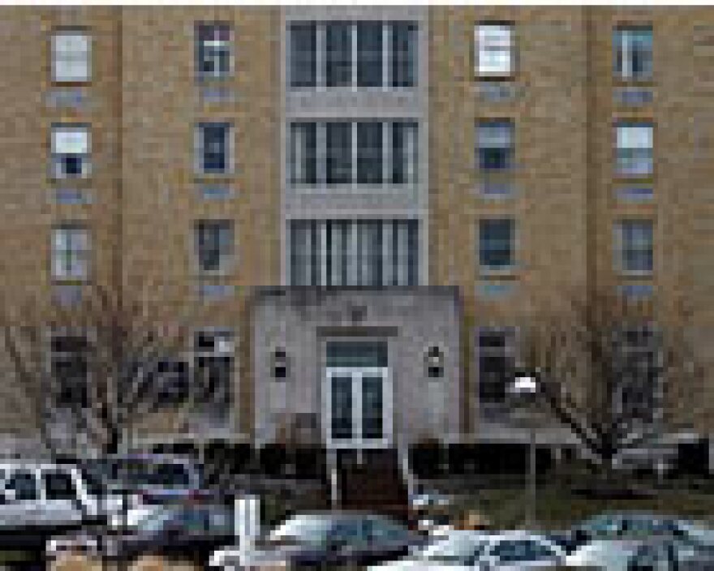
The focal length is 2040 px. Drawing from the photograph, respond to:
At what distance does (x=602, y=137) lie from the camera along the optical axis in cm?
5916

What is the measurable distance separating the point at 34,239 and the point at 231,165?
631 centimetres

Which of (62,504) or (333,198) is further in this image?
(333,198)

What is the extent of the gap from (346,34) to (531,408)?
11.8m

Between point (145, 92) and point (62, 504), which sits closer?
point (62, 504)

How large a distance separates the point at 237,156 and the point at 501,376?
970 centimetres

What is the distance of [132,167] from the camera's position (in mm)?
57562

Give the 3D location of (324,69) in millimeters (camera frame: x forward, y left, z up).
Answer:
(57438, 927, 6102)

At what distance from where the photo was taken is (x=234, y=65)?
57.8 meters

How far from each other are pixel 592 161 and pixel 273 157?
30.8 ft

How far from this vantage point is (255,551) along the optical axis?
113ft

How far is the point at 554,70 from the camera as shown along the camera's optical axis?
5775 cm

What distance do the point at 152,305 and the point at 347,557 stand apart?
2240 centimetres

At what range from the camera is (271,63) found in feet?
189

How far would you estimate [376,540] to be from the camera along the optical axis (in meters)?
36.6

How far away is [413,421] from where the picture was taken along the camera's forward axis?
5678cm

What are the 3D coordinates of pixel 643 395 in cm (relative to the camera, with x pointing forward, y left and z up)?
(5356, -753, -289)

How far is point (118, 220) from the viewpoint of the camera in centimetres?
5916

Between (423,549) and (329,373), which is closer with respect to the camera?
(423,549)

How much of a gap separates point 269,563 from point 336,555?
267 centimetres

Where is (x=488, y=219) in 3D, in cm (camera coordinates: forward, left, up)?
(5762, -373, 187)
